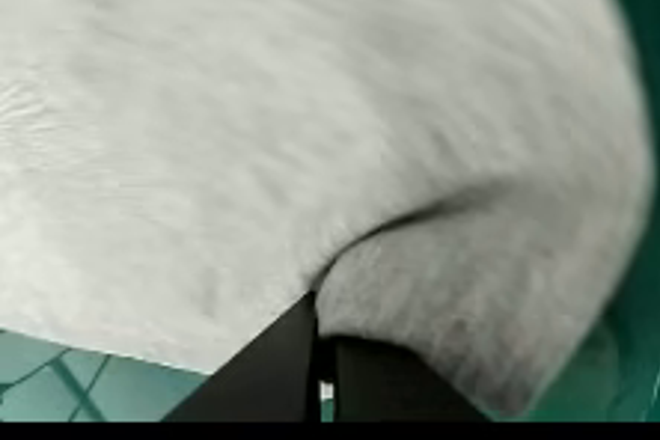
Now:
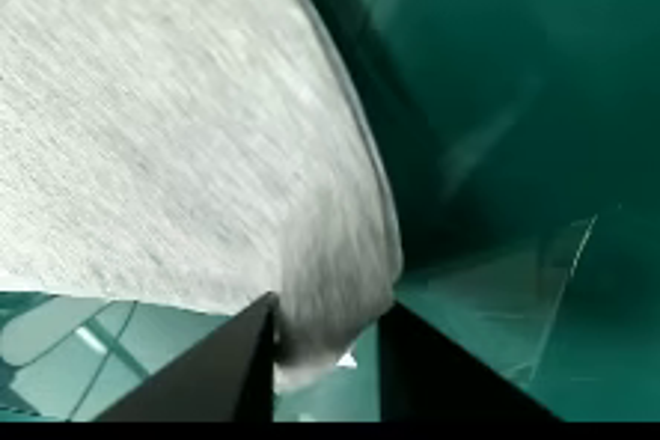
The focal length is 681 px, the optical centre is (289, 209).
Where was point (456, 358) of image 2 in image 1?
on the gripper
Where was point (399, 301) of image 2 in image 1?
on the gripper
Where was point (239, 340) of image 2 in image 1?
on the gripper
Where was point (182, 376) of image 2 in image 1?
on the gripper
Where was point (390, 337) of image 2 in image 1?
on the gripper
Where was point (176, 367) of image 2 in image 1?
on the gripper
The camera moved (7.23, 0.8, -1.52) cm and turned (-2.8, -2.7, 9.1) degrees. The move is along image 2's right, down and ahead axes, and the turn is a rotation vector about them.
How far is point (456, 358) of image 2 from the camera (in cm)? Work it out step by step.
Match in image 1: it moves with the camera, so can't triangulate
Estimated depth ≈ 12.5 cm
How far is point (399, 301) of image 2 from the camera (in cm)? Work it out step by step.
Match in image 1: it moves with the camera, so can't triangulate
Estimated depth ≈ 15.6 cm
